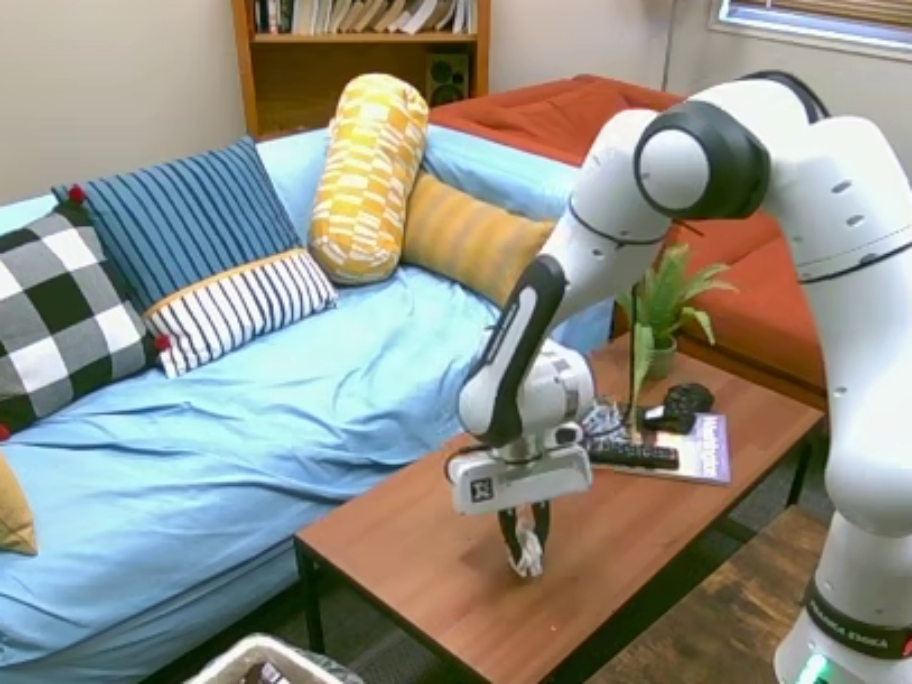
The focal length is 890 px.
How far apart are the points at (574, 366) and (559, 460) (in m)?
0.180
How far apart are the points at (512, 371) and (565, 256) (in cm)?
14.3
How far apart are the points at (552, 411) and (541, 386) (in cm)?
3.4
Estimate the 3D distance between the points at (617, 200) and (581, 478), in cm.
46.1
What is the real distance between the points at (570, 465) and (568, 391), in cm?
18.4
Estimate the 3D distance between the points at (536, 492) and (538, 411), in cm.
20.3
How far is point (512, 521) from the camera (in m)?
1.241
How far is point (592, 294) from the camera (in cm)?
96.0
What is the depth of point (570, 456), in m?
1.233
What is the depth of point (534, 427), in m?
1.067
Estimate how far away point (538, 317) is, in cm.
96.7
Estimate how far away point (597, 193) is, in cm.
90.7
